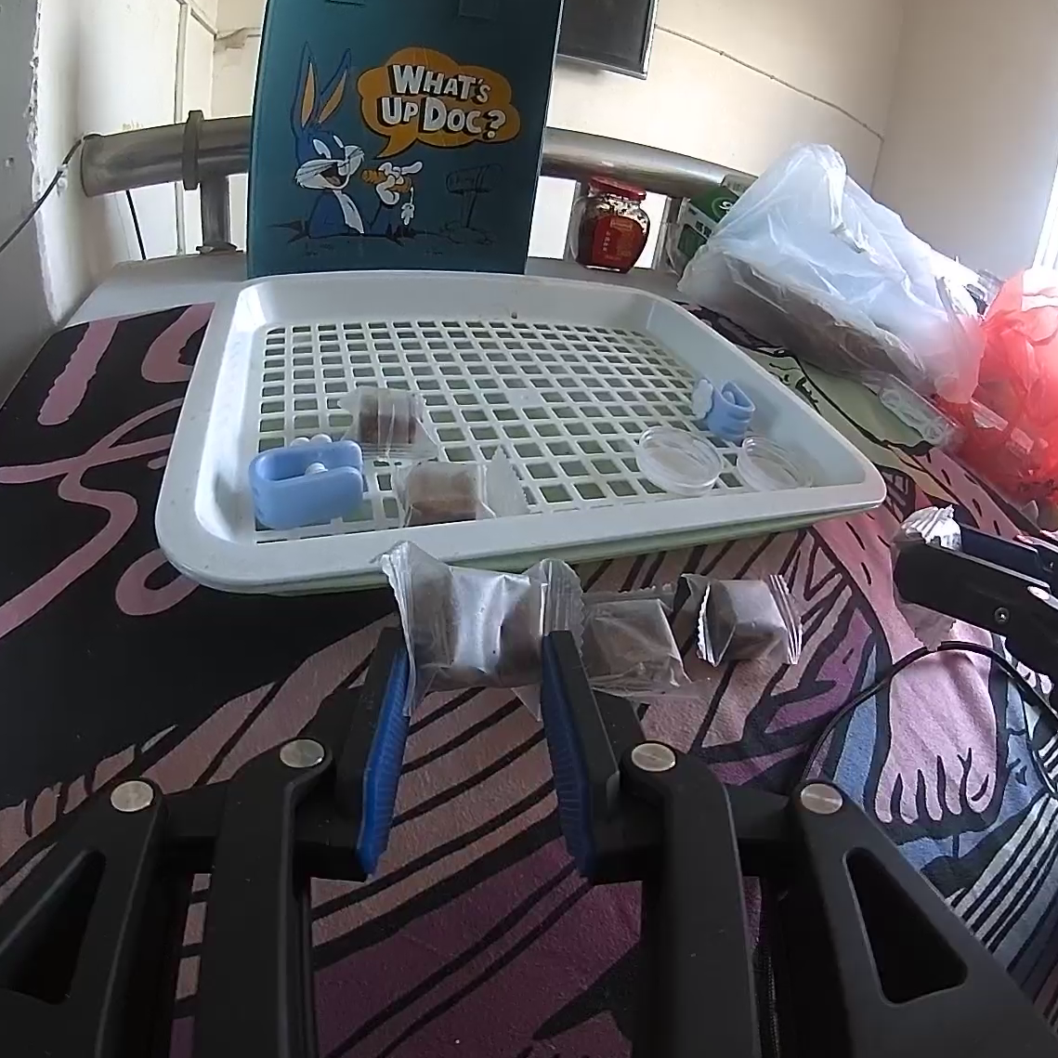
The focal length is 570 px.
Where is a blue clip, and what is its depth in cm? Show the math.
Pixel: (300, 485)
Endpoints: (252, 492), (363, 475)
Size in pixels = sqrt((363 - 252)^2 + (492 - 475)^2) = 112 px
Actual size ≈ 3.8 cm
Distance = focal length * actual size / size in pixels = 570 * 3.8 / 112 = 19.3 cm
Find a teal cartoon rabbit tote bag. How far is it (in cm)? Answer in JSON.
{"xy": [403, 86], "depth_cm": 38.5}
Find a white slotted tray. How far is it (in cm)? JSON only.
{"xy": [553, 372], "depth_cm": 31.7}
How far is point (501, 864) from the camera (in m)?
0.123
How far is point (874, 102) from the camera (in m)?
1.500
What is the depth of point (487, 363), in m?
0.313
